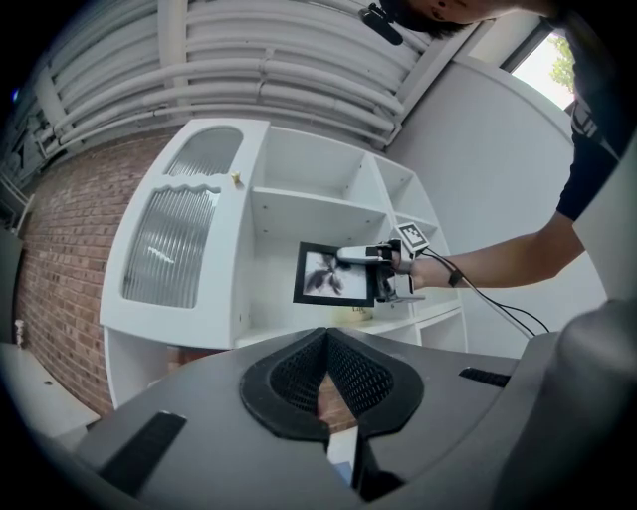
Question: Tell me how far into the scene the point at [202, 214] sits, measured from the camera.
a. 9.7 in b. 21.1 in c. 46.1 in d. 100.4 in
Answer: a.

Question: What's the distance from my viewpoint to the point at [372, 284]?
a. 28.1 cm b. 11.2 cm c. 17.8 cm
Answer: a.

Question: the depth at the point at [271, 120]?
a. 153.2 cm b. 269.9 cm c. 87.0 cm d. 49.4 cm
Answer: c.

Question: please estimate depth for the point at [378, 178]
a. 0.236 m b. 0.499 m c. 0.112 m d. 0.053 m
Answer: b.

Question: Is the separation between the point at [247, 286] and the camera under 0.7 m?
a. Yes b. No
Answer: a.

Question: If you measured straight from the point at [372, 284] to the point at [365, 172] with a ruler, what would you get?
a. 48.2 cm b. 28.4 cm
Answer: a.

